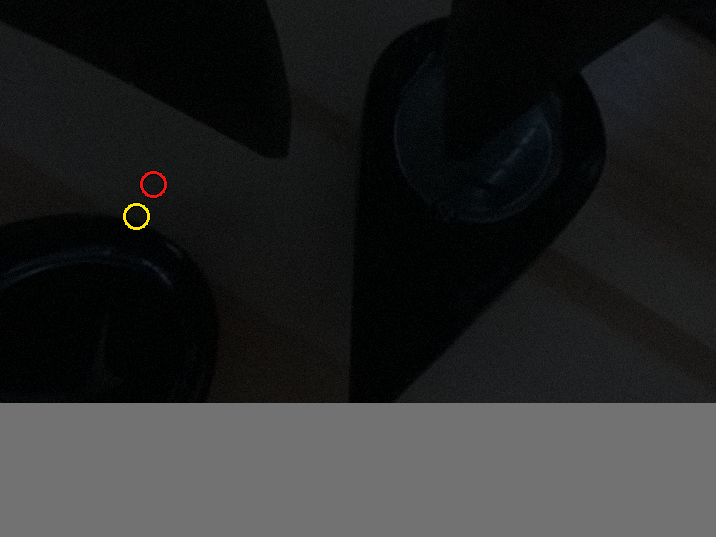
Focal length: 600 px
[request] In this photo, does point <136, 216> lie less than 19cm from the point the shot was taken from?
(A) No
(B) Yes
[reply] (B) Yes
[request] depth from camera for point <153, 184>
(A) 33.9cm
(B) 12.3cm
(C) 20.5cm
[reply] (B) 12.3cm
